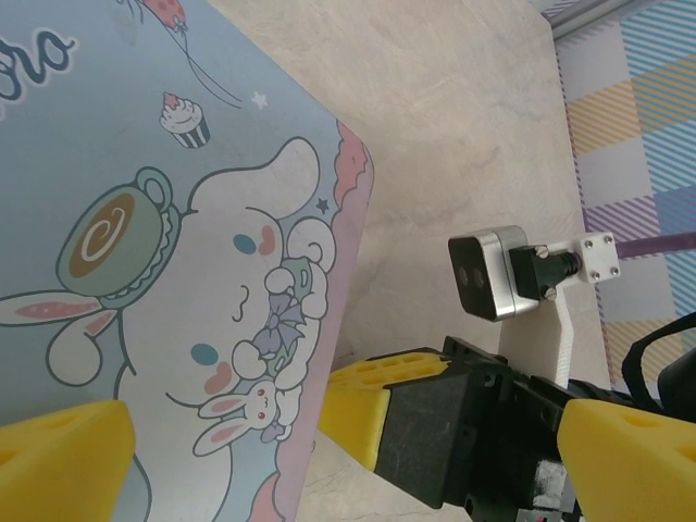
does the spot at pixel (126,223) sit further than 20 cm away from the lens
no
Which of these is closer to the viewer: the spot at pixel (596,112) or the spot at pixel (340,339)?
spot at pixel (340,339)
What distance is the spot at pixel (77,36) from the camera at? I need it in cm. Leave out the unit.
10.2
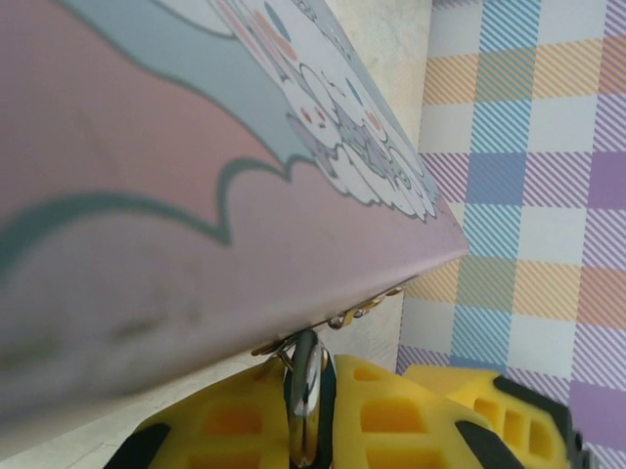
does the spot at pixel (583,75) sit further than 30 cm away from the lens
yes
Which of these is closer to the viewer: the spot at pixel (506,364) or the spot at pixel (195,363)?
spot at pixel (195,363)
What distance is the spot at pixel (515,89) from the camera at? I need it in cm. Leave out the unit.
64.0
